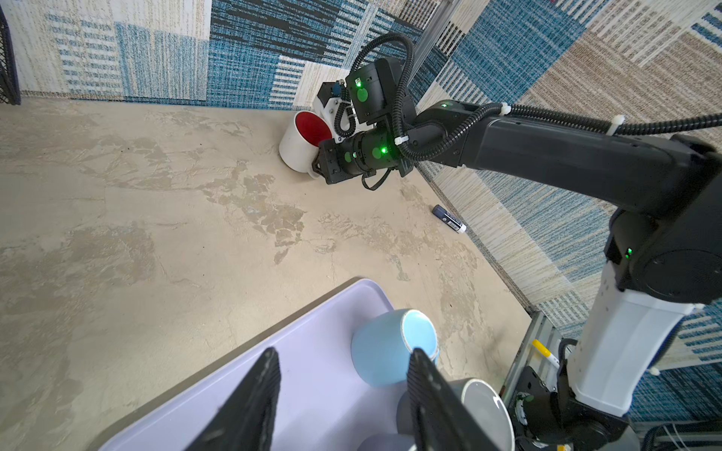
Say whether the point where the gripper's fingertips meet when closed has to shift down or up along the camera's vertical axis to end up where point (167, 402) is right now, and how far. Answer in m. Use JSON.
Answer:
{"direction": "down", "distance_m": 0.116}

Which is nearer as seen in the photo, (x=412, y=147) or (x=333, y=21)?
(x=412, y=147)

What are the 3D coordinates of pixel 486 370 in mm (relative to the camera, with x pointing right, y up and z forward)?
(261, -266, 470)

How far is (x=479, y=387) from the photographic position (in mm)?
298

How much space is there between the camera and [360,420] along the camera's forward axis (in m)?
0.323

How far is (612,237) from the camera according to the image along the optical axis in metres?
0.295

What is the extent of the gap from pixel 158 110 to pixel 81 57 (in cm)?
10.4

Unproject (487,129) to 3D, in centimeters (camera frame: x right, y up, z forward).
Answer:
(15.2, 9.0, 27.3)

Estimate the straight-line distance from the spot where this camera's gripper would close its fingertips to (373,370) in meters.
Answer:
0.279

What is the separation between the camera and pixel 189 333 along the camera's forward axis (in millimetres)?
291

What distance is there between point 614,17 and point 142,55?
33.52 inches

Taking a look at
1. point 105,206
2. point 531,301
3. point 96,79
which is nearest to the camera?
point 105,206

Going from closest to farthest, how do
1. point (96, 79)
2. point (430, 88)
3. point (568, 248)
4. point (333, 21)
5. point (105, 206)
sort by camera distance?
point (105, 206) < point (96, 79) < point (333, 21) < point (568, 248) < point (430, 88)

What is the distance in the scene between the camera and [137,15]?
0.374 m

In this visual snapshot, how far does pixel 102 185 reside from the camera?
0.333 meters

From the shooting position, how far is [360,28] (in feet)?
1.976

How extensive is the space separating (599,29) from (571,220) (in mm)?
363

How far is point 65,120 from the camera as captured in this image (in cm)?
35.6

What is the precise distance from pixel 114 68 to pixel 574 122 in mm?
635

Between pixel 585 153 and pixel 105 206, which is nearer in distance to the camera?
pixel 585 153

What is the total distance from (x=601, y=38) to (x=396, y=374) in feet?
2.293

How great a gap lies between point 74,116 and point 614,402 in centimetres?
81.9

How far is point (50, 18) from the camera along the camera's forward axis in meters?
0.328

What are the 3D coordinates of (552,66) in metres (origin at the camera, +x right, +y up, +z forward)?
(0.453, 0.311, 0.554)

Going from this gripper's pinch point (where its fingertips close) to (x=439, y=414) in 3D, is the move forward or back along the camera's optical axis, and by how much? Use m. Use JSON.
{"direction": "back", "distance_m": 0.029}

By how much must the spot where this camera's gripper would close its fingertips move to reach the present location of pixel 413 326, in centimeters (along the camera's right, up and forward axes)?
(8.4, -7.6, 21.9)
